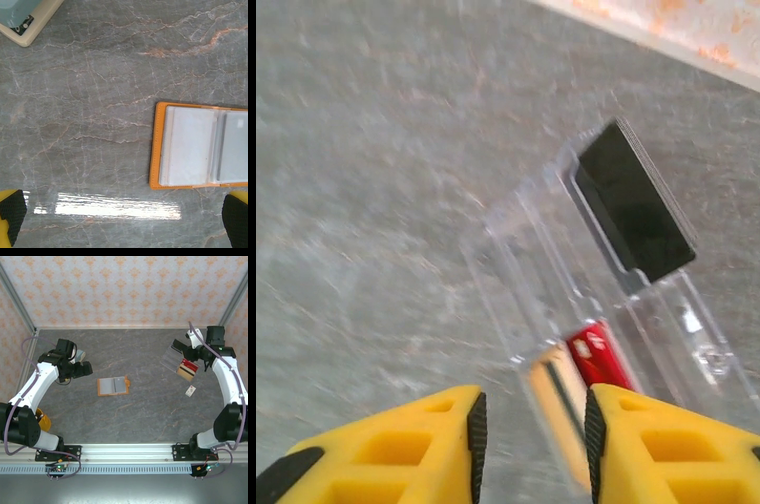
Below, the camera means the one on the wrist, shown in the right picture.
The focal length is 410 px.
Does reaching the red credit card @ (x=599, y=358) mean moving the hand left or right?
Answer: right
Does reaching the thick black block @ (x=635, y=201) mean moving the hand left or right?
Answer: right
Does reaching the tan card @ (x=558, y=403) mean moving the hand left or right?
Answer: right
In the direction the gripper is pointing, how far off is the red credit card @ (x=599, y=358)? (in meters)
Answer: 0.124
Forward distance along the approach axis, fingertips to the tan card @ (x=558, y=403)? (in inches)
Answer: 5.0
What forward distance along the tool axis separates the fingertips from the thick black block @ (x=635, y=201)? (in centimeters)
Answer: 15.2
